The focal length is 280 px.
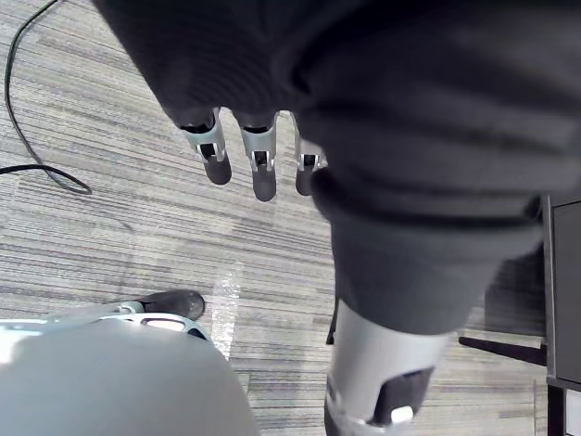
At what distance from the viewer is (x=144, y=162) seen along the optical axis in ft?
1.721

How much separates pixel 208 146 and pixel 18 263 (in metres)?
0.504

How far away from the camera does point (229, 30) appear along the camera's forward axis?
2.24 inches

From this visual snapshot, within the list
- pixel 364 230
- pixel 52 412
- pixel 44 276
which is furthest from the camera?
pixel 44 276

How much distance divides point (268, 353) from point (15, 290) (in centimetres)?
43.4

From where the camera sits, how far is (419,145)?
46 mm

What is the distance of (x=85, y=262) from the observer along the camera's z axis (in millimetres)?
474

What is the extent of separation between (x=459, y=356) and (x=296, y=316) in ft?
1.777

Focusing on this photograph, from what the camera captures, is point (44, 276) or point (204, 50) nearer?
point (204, 50)

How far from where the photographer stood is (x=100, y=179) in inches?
19.64

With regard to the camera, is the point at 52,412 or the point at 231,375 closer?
the point at 52,412

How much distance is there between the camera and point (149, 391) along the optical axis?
11.5cm

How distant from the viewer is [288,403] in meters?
0.556

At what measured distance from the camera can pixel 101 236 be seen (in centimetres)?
48.7

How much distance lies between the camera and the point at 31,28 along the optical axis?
0.497m

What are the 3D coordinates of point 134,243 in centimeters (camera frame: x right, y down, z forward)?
(-27.7, 4.6, 50.0)

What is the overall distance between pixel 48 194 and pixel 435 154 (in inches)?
23.71

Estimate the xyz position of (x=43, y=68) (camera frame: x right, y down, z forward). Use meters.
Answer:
(-0.429, -0.259, 0.495)

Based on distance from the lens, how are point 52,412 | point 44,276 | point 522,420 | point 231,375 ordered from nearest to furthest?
point 52,412
point 231,375
point 44,276
point 522,420

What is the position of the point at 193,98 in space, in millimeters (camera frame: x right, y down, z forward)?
(-28, -34, 82)

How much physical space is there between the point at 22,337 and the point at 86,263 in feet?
1.269

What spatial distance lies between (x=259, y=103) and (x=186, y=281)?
19.66 inches

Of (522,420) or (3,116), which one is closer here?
(3,116)
